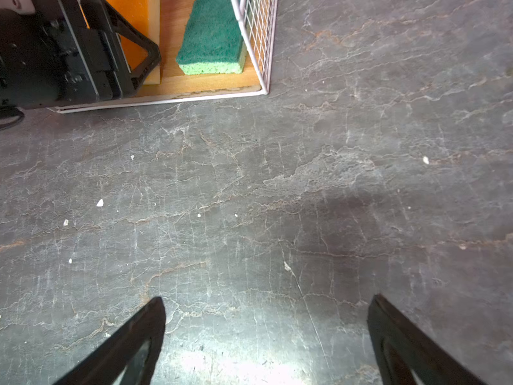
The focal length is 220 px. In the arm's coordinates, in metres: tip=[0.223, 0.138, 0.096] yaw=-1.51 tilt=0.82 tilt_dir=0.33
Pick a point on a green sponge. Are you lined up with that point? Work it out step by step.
Green sponge: at (213, 51)
Going straight down, the gripper lands at: (291, 287)
Error right in the picture ≈ -0.062 m
Error up in the picture ≈ 0.204 m
Picture right, in the arm's axes = (cos(yaw), sin(yaw)) = (cos(-1.51), sin(-1.51)) = (0.061, -0.998)
Picture up, in the arm's axes = (-sin(yaw), cos(yaw)) = (0.998, 0.061)
Move = error right × picture right + error up × picture up = -0.062 × (0.061, -0.998) + 0.204 × (0.998, 0.061) = (0.200, 0.074) m
Target = tip + move = (0.223, 0.138) + (0.200, 0.074) = (0.423, 0.212) m
Distance to move = √(0.200² + 0.074²) = 0.213 m
Lined up (within 0.02 m)? 0.213 ≥ 0.02, so no
